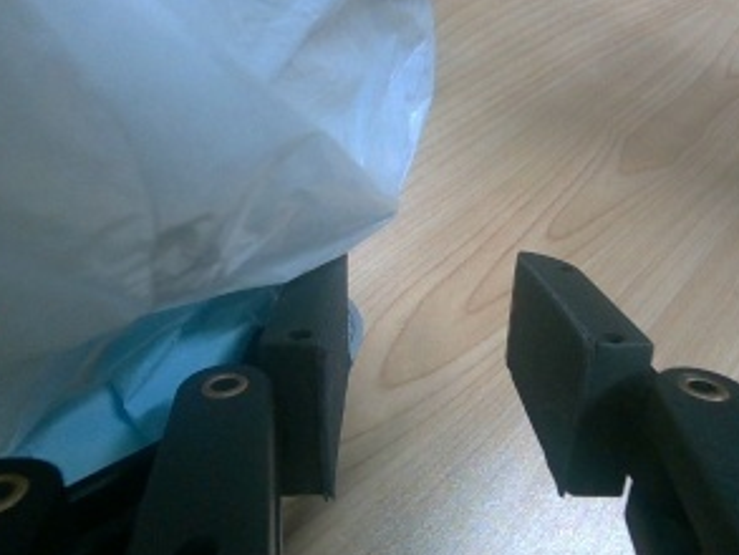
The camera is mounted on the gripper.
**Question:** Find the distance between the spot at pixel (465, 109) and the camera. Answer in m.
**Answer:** 0.235 m

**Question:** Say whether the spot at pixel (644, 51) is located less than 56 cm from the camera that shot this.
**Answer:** yes

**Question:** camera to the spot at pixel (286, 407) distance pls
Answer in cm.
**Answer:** 7.6 cm

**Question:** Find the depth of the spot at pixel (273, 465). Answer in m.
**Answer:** 0.059 m

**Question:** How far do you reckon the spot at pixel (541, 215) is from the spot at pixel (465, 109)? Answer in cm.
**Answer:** 6.0 cm

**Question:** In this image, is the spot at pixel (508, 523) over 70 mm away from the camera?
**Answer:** yes

